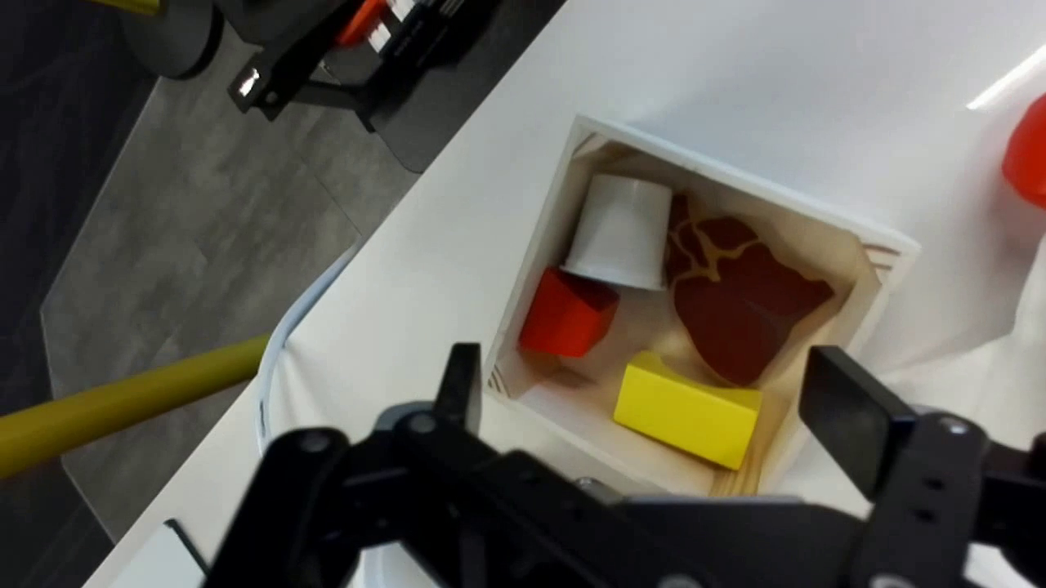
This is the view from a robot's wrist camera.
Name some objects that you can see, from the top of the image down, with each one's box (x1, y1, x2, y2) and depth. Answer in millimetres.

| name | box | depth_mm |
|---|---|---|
| white wooden box | [484, 117, 919, 496] | 228 |
| white plastic cup | [561, 174, 673, 290] | 258 |
| brown toy steak | [665, 194, 834, 387] | 278 |
| red block | [519, 268, 619, 358] | 276 |
| yellow pole | [0, 336, 268, 479] | 648 |
| yellow block | [614, 351, 762, 470] | 271 |

